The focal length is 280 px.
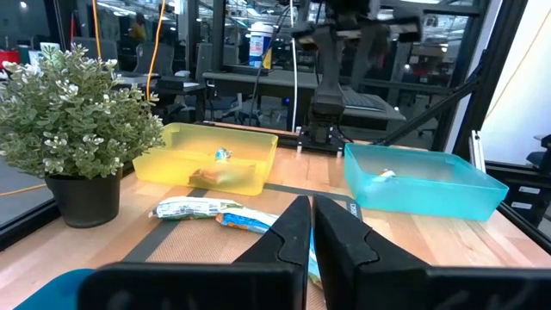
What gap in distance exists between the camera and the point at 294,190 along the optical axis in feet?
1.722

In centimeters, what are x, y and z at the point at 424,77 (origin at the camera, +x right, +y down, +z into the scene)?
(162.7, -88.8, 308.5)

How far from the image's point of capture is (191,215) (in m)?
0.402

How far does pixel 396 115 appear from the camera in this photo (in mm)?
1030

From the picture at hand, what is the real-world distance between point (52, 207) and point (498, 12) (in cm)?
91.8

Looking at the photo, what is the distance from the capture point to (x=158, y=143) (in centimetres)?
38.9

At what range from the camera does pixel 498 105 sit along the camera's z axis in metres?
2.525

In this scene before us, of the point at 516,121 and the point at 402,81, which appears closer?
the point at 516,121

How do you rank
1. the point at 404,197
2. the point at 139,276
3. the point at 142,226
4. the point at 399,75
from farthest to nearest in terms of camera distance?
the point at 399,75, the point at 404,197, the point at 142,226, the point at 139,276

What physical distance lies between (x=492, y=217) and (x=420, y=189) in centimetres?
16.9

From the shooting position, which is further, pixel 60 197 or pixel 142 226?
pixel 142 226

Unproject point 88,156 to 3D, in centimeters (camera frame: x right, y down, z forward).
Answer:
(-20.0, -0.1, 29.1)

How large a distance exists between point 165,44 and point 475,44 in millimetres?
3477

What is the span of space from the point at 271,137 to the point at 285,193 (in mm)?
172

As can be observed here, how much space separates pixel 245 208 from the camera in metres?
0.392

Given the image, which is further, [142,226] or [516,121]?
[516,121]

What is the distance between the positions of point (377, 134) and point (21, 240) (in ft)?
3.287

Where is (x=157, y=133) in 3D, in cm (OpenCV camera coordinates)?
(-16.5, -3.4, 37.9)

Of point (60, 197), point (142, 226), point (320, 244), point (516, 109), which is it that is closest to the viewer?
point (320, 244)

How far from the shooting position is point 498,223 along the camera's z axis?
48.3 centimetres

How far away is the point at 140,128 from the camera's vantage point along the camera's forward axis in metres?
0.350

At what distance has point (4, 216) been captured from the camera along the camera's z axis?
344 mm

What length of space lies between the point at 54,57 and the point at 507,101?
3.217 meters
